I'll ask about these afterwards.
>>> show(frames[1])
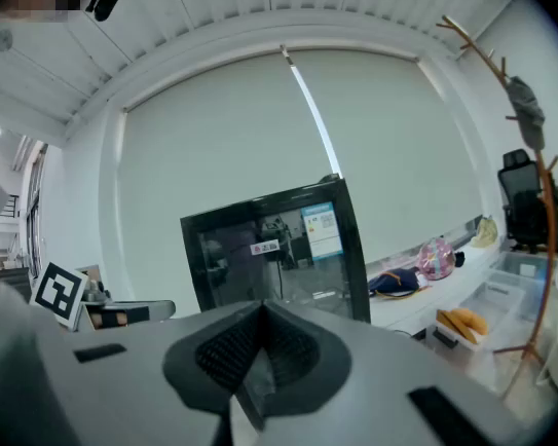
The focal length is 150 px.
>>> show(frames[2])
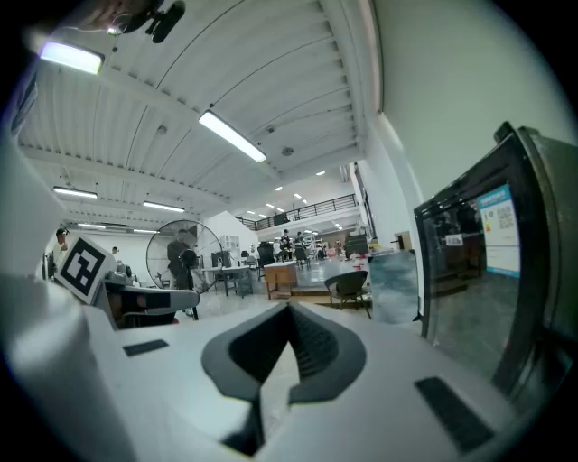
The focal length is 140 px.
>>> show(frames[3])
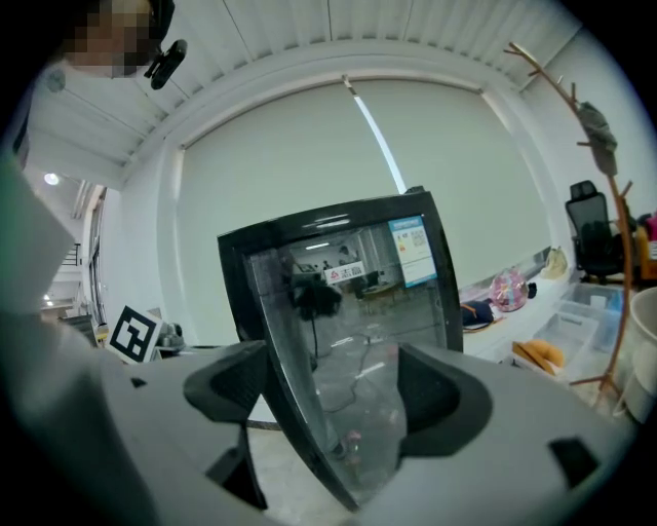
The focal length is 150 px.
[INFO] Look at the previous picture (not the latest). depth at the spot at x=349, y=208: 490.3 centimetres.
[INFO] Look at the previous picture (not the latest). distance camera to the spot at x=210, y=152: 201.4 centimetres.
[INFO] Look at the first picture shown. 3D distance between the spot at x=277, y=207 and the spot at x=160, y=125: 144.8 centimetres.
